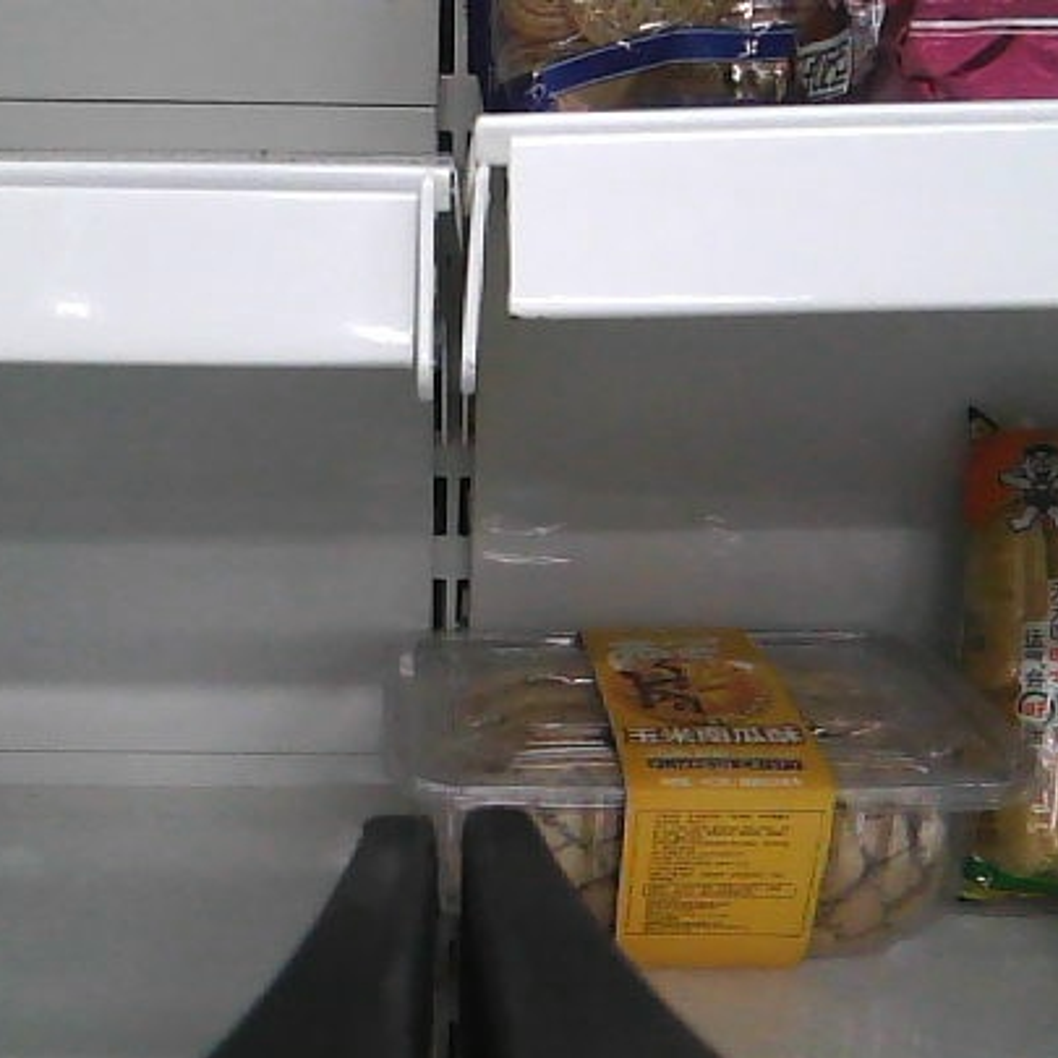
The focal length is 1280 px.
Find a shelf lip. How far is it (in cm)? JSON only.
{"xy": [27, 249], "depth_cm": 21.0}
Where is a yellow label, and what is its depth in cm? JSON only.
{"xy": [717, 787], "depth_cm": 45.4}
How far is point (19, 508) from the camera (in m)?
0.589
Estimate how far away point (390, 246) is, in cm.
21.0
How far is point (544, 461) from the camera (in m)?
0.580
